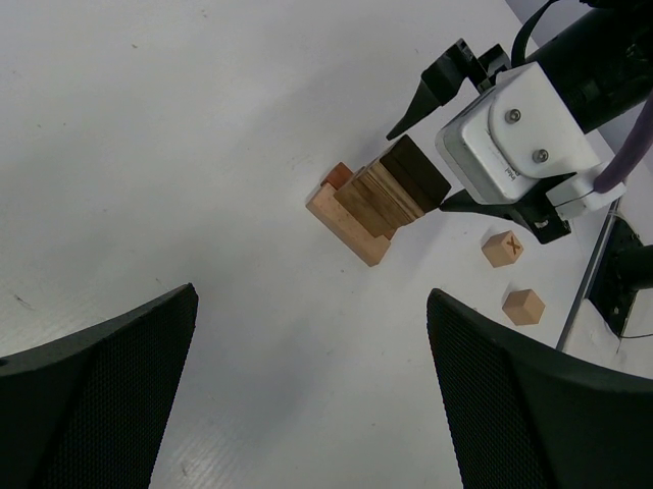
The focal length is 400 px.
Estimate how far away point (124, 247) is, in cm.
29.9
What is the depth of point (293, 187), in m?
0.382
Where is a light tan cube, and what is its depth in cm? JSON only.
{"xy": [522, 306], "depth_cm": 45.6}
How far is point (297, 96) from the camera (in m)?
0.413
